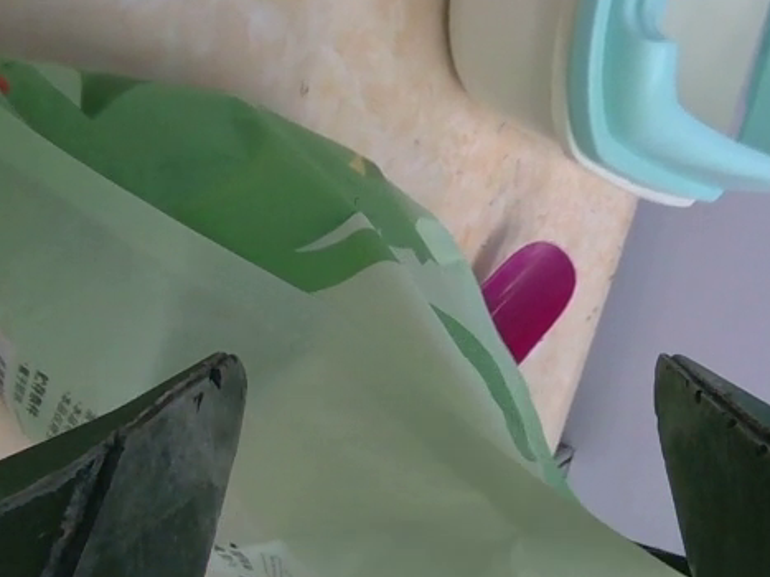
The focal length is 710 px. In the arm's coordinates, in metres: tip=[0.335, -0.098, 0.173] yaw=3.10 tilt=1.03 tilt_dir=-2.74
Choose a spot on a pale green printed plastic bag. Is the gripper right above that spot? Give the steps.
Pale green printed plastic bag: pixel (145, 229)
Spot straight below the gripper: (446, 371)
Gap right in the picture ≈ -0.021 m
Gap up in the picture ≈ 0.024 m
Picture right, in the arm's axes = (cos(yaw), sin(yaw)) = (cos(3.10), sin(3.10)) = (-0.999, 0.042)
Picture up, in the arm's axes = (-sin(yaw), cos(yaw)) = (-0.042, -0.999)
Move = gap right × picture right + gap up × picture up = -0.021 × (-0.999, 0.042) + 0.024 × (-0.042, -0.999) = (0.020, -0.025) m
Target = tip + move = (0.335, -0.098) + (0.020, -0.025) = (0.355, -0.123) m
Distance to move = √(0.020² + (-0.025)²) = 0.032 m
Lined up (within 0.02 m)? 0.032 ≥ 0.02, so no
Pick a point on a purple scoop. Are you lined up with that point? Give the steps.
Purple scoop: pixel (530, 287)
Spot straight below the gripper: (446, 371)
Gap right in the picture ≈ 0.321 m
Gap up in the picture ≈ -0.170 m (as if seen from straight overhead; perspective puts the point's pixel above the landing spot)
Picture right, in the arm's axes = (cos(yaw), sin(yaw)) = (cos(3.10), sin(3.10)) = (-0.999, 0.042)
Picture up, in the arm's axes = (-sin(yaw), cos(yaw)) = (-0.042, -0.999)
Move = gap right × picture right + gap up × picture up = 0.321 × (-0.999, 0.042) + (-0.170) × (-0.042, -0.999) = (-0.314, 0.183) m
Target = tip + move = (0.335, -0.098) + (-0.314, 0.183) = (0.021, 0.085) m
Distance to move = √((-0.314)² + 0.183²) = 0.363 m
Lined up (within 0.02 m)? 0.363 ≥ 0.02, so no
